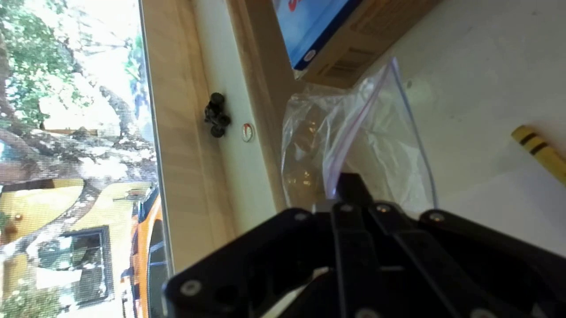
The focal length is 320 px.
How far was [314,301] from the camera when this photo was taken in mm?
84

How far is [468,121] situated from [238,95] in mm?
185

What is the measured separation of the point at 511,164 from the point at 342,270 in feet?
0.460

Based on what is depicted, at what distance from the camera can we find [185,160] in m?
0.317

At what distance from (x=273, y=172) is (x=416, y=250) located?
16.6 cm

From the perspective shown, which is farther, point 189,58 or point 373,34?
point 189,58

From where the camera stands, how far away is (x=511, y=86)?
17.2cm

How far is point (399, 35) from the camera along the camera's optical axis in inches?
8.89

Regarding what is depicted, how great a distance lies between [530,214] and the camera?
0.546ft

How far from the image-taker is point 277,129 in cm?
27.8

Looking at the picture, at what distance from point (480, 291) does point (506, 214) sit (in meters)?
0.124

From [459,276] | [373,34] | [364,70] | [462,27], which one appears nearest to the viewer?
[459,276]

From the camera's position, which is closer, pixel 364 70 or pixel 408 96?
pixel 408 96

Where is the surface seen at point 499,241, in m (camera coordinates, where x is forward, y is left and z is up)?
(0.105, -0.070, -0.026)

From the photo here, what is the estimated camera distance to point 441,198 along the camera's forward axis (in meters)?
0.207

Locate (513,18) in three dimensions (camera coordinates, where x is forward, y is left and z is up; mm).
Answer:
(170, -119, 74)

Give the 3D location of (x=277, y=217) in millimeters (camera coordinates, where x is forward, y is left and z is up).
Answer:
(118, 3, -21)

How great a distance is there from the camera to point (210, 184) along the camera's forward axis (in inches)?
12.46

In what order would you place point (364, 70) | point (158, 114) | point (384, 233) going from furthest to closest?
point (158, 114) → point (364, 70) → point (384, 233)

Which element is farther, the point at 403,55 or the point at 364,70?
the point at 364,70

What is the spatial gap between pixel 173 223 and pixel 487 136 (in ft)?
0.821

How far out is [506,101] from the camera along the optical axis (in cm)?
17.4

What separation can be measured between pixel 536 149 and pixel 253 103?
0.194 meters
